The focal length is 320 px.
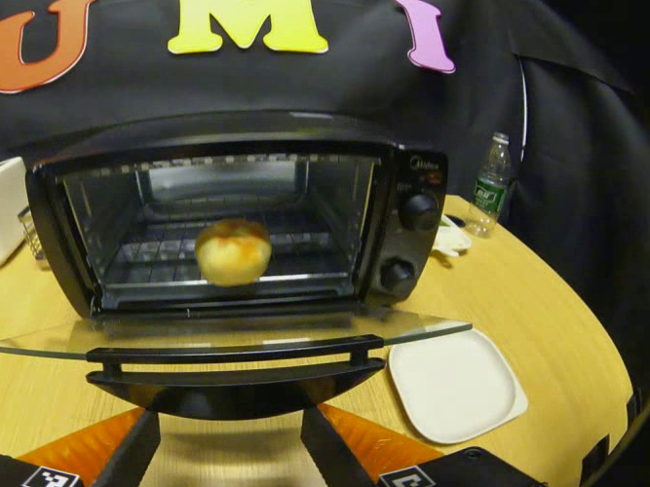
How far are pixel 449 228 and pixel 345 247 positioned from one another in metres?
0.264

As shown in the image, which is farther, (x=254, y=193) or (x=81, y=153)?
(x=254, y=193)

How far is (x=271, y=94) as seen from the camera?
0.539 m

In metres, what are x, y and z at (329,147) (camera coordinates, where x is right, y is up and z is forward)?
(0.006, 0.074, 0.204)

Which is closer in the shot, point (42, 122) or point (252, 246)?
point (252, 246)

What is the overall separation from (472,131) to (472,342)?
26.90 inches

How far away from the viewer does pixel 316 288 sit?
271 millimetres

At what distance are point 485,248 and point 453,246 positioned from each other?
0.095 meters

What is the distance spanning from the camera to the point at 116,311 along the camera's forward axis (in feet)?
0.734

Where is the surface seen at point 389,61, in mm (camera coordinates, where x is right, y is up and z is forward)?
(181, 462, 584)

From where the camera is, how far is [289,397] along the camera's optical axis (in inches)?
4.09

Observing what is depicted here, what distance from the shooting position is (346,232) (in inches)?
11.23

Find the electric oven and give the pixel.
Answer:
(239, 212)

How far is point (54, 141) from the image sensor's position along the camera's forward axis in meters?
0.406

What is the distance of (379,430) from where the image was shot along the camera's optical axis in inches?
4.19

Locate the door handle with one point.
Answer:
(234, 376)

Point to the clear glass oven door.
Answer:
(229, 334)

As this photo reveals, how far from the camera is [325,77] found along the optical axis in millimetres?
558

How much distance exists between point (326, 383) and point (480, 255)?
0.422 m
